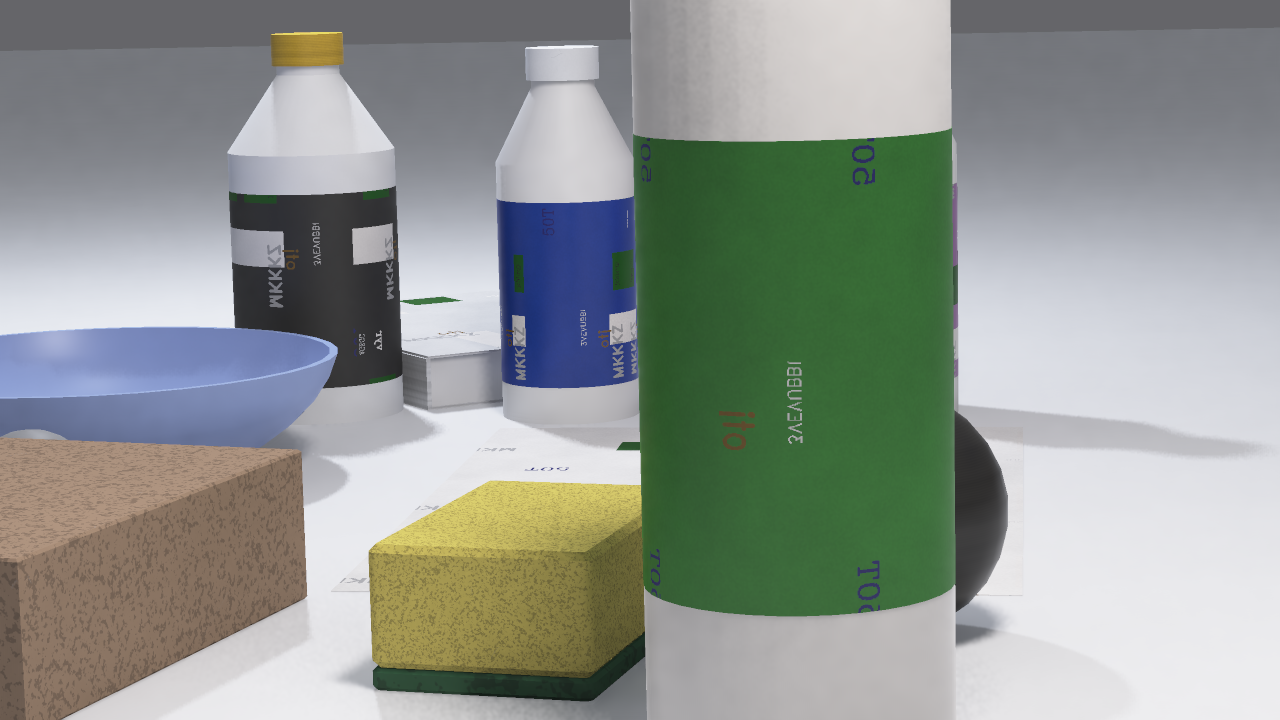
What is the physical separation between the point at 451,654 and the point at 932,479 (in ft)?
0.497

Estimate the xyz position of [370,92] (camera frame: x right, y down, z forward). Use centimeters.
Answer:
(-34.9, -34.7, 382.0)

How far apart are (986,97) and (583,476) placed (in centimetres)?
237.2

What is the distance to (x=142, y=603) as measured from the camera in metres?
0.797

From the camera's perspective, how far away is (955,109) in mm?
3185

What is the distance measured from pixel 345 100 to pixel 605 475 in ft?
0.749

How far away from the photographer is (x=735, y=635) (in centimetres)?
68.7

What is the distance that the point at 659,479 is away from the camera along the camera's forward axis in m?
0.698

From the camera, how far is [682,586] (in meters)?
0.694

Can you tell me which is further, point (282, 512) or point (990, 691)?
point (282, 512)

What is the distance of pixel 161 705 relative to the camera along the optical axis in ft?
2.533

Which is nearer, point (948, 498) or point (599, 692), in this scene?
point (948, 498)

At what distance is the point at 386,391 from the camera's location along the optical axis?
122.8 cm

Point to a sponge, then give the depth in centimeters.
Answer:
(512,593), 76.6 centimeters

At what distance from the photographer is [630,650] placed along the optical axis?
797 millimetres

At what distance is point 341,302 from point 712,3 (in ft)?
1.844

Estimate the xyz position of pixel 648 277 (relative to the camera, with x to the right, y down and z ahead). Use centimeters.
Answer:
(0.2, -1.9, 69.4)
